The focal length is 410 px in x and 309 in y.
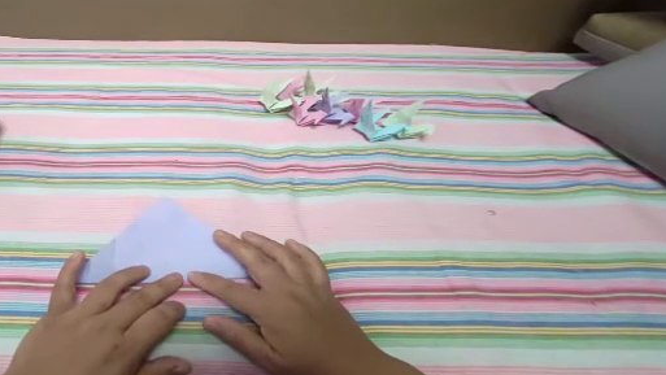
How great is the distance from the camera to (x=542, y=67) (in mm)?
952

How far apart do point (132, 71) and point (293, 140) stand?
12.07 inches

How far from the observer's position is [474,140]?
68.0 centimetres

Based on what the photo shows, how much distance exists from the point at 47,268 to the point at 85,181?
0.13 m

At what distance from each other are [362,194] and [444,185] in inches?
3.97

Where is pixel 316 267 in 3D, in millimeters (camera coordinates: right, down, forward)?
(-18, 86, 416)

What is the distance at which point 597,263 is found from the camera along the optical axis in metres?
0.55

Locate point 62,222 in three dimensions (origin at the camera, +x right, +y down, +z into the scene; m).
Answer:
(-0.242, 0.059, 0.368)

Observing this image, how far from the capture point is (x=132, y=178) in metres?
0.45

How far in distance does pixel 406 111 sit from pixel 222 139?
239 mm

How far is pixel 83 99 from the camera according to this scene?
1.707 ft

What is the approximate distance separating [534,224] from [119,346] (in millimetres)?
420

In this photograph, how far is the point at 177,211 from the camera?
424 mm

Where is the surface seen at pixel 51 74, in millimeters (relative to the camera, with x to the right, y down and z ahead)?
(-420, -212, 541)

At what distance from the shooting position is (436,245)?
1.631ft

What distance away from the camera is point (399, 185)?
1.801 feet

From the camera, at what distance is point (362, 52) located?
913 mm

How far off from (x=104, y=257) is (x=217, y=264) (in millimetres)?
101
